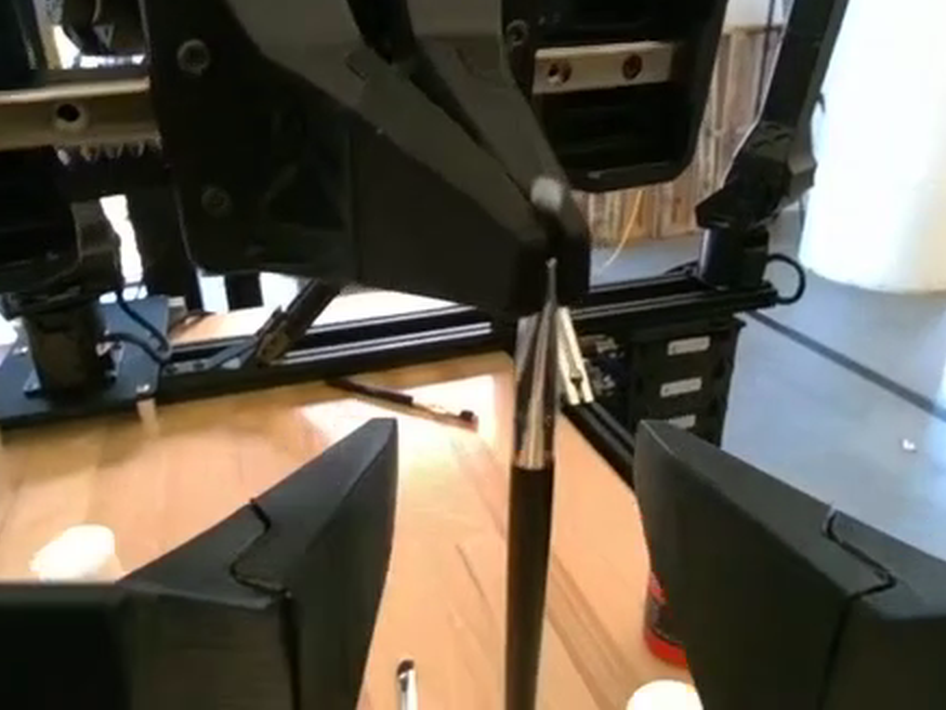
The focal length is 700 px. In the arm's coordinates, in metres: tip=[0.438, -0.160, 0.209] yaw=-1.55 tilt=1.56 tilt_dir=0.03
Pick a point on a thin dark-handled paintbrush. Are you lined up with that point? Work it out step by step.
Thin dark-handled paintbrush: pixel (524, 503)
Spot straight below the gripper: (515, 449)
Error right in the image ≈ 0.000 m
Error up in the image ≈ -0.012 m
Image right, in the arm's axes = (cos(yaw), sin(yaw)) = (cos(-1.55), sin(-1.55)) = (0.021, -1.000)
Image up, in the arm's axes = (-sin(yaw), cos(yaw)) = (1.000, 0.021)
Move = error right · image right + error up · image up = 0.000 · (0.021, -1.000) + (-0.012) · (1.000, 0.021) = (-0.012, 0.000) m
New position = tip + move = (0.438, -0.160) + (-0.012, 0.000) = (0.426, -0.160) m
Distance to move = √((-0.012)² + 0.000²) = 0.012 m
Lined up (within 0.02 m)? 0.012 < 0.02, so yes
